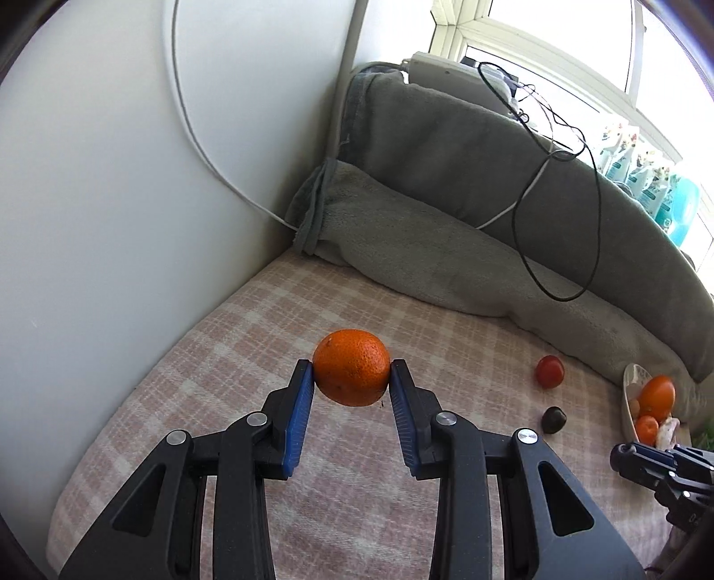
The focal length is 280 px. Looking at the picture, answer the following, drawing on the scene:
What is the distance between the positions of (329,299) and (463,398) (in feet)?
0.475

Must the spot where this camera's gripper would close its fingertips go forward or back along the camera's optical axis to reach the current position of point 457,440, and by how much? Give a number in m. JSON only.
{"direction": "back", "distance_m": 0.065}

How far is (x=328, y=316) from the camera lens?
23.2cm

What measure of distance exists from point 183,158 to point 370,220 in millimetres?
175

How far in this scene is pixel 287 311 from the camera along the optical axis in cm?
22.6

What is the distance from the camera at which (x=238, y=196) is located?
20.1cm

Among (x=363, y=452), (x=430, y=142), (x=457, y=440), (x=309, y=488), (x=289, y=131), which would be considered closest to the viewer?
(x=457, y=440)

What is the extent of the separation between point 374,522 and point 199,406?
0.424 ft

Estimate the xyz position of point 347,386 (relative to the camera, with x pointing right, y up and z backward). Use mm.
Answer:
(-2, -36, -107)

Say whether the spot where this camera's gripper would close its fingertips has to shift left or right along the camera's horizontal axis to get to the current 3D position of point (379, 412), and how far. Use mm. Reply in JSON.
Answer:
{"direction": "right", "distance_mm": 19}

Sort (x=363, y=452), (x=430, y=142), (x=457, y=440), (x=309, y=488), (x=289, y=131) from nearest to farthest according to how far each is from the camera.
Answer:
(x=457, y=440) → (x=309, y=488) → (x=363, y=452) → (x=289, y=131) → (x=430, y=142)

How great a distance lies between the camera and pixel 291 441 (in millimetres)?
71

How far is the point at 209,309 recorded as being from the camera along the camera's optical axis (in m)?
0.222

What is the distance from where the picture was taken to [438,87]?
0.753 feet

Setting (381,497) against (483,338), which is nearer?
(381,497)

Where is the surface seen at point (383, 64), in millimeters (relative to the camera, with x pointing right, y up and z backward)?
(37, 272, -235)

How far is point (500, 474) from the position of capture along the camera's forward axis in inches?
2.37

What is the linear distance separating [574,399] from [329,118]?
0.412 m

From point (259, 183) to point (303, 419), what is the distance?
20.2 centimetres

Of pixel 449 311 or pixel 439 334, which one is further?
pixel 449 311

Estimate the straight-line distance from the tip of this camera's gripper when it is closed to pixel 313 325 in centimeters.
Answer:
9.8

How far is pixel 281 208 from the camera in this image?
26.6cm

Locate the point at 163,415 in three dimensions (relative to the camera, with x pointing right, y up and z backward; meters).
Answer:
(-0.122, -0.077, -0.136)

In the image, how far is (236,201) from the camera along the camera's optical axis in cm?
20.2

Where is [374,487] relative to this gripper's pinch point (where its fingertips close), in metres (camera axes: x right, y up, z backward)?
(0.014, -0.079, -0.004)

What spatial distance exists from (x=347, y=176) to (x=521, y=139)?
0.605 ft

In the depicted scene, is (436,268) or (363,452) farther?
(436,268)
